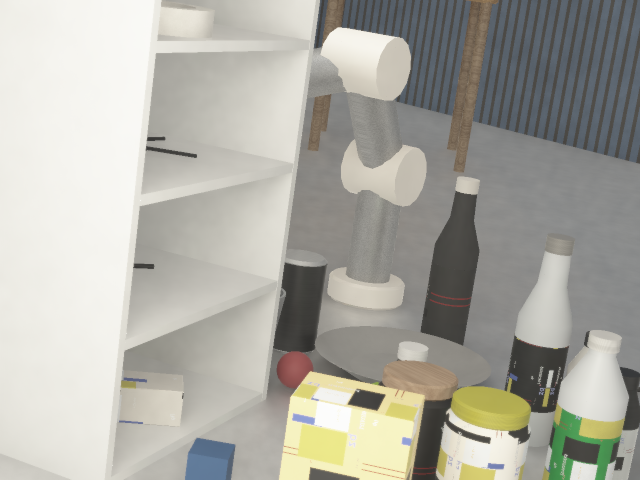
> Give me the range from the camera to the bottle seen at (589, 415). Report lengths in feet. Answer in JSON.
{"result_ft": 3.6}
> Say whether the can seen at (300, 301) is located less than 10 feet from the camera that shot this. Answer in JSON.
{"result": true}
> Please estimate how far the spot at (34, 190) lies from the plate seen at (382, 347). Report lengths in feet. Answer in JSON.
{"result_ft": 2.1}
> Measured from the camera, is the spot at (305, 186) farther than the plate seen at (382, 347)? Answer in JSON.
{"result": true}
